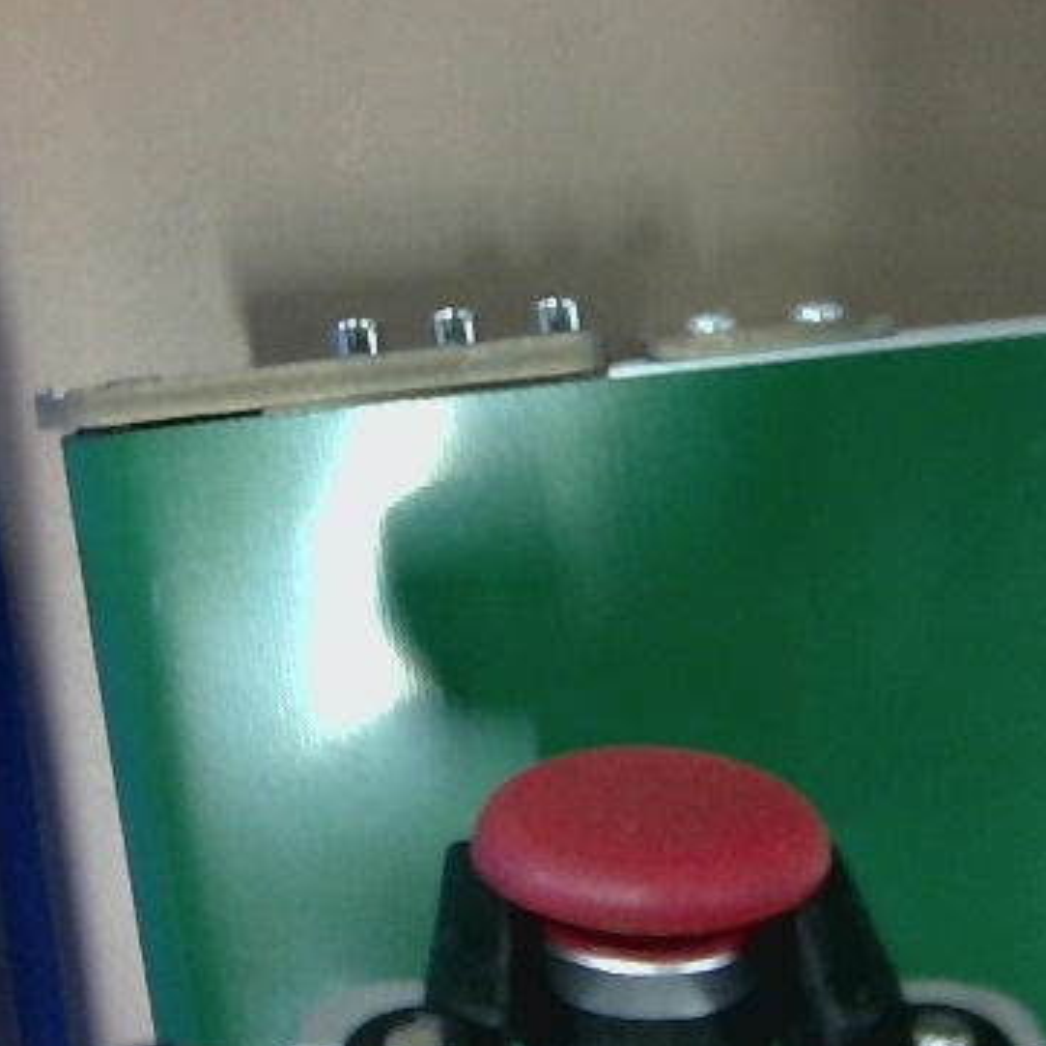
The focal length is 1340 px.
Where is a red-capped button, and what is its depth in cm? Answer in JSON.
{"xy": [612, 841], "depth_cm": 13.4}
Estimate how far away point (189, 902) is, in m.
0.19
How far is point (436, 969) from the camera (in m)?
0.13
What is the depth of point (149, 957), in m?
0.20
